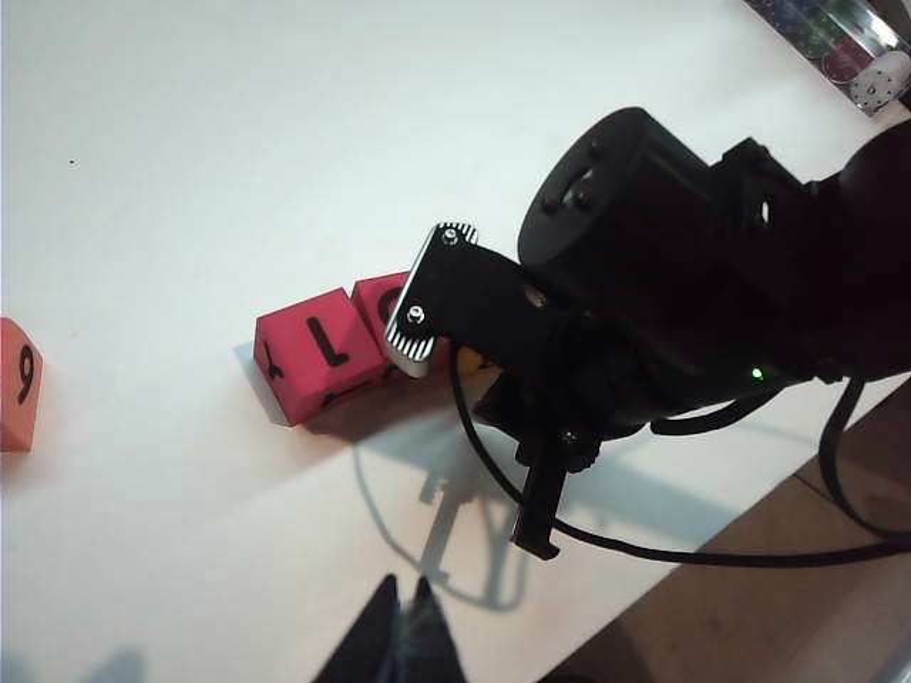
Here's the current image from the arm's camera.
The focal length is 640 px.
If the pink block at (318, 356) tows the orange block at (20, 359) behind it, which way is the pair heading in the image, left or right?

right

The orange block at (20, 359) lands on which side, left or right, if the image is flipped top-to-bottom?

left

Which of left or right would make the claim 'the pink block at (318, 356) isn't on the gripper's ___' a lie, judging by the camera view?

left

